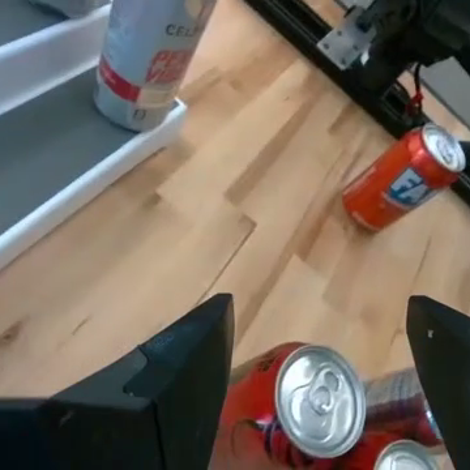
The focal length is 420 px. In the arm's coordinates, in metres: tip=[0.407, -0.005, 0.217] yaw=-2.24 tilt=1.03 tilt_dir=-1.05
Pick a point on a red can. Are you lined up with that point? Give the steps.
Red can: at (306, 404)
Where the gripper would land if lowered straight down: (121, 429)
Error right in the picture ≈ 0.060 m
Error up in the picture ≈ 0.000 m
Picture right, in the arm's axes = (cos(yaw), sin(yaw)) = (cos(-2.24), sin(-2.24)) = (-0.620, -0.784)
Picture up, in the arm's axes = (-sin(yaw), cos(yaw)) = (0.784, -0.620)
Move = error right * picture right + error up * picture up = 0.060 * (-0.620, -0.784) + 0.000 * (0.784, -0.620) = (-0.037, -0.047) m
New position = tip + move = (0.407, -0.005) + (-0.037, -0.047) = (0.370, -0.052) m
Distance to move = sqrt((-0.037)^2 + (-0.047)^2) = 0.060 m
Lined up (within 0.02 m)? 0.060 >= 0.02, so no
